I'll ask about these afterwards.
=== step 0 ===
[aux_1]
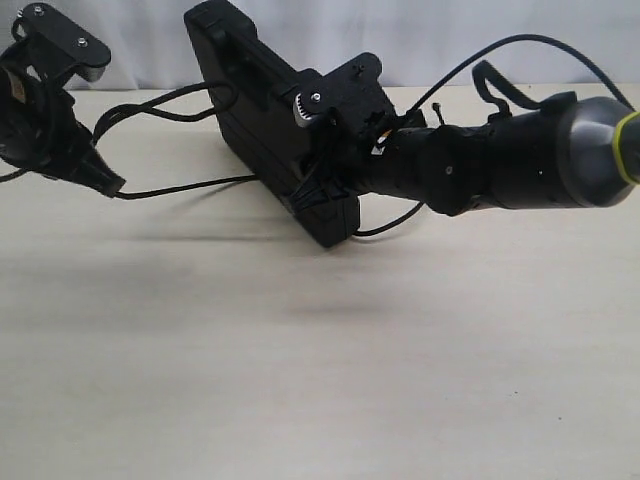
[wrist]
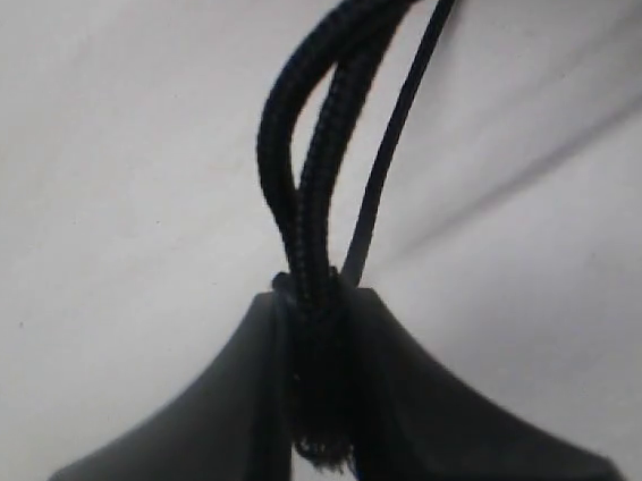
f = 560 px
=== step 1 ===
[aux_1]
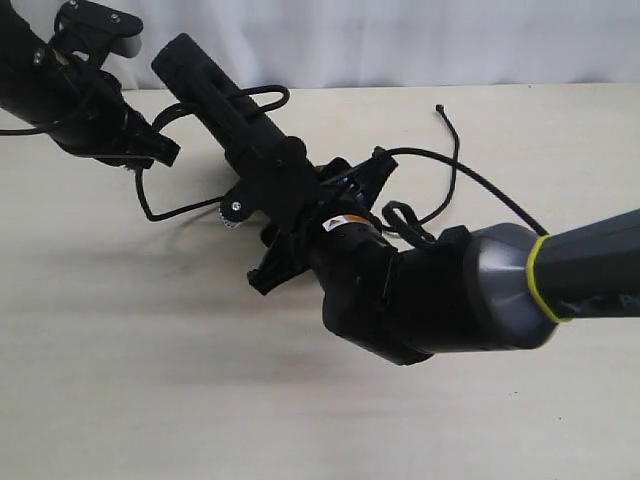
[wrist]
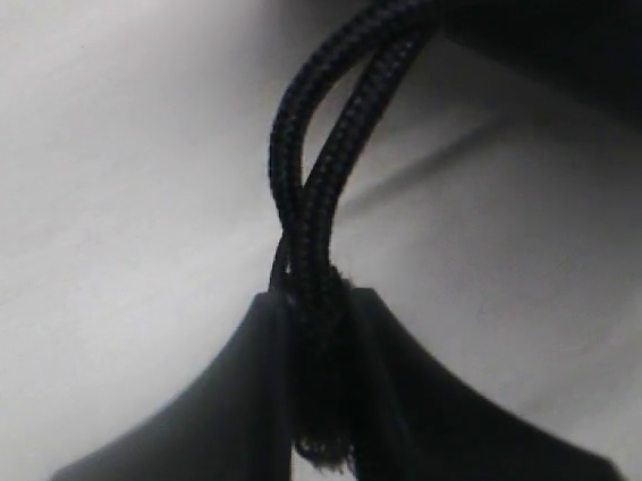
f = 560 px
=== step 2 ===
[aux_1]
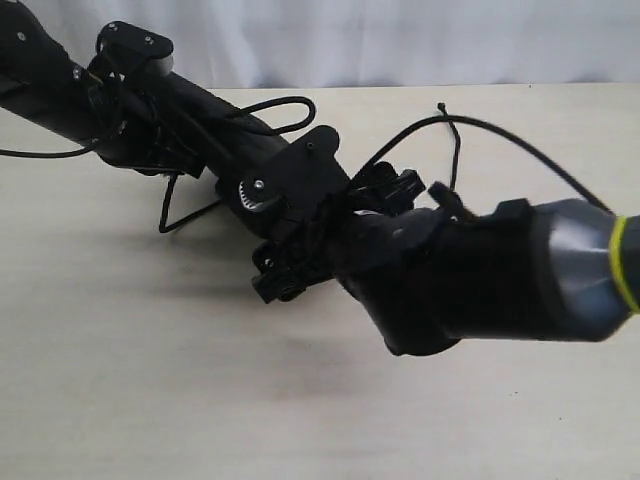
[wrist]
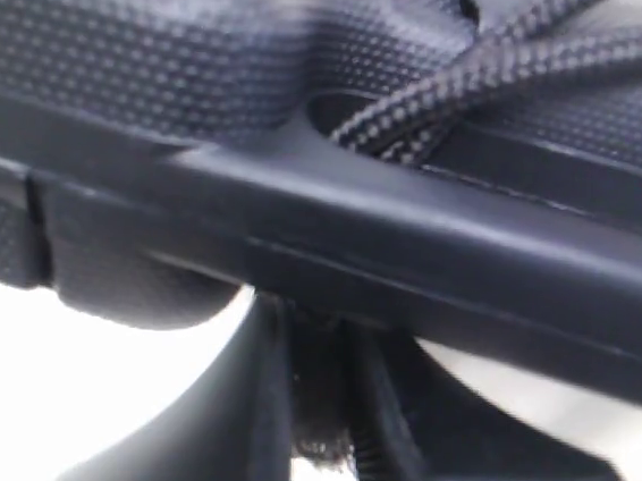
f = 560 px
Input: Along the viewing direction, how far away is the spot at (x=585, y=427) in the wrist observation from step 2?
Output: That's 23.9cm.
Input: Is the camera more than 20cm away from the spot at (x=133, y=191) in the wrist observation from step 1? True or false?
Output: true
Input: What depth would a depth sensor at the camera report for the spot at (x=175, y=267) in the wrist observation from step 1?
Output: About 27.5cm from the camera.
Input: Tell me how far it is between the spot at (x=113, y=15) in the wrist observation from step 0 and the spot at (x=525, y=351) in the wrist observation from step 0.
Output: Close to 30.0cm.
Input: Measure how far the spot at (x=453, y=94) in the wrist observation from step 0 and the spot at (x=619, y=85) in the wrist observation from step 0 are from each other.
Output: I'd say 7.2cm.
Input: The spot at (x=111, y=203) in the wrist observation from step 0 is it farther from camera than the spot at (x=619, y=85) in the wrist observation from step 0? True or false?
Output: true
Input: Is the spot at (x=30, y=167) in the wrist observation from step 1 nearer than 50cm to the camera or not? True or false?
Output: true
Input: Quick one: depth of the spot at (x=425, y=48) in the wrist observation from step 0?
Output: About 27.8cm.
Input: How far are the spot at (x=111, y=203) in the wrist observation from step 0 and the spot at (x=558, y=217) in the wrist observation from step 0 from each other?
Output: Around 24.1cm.
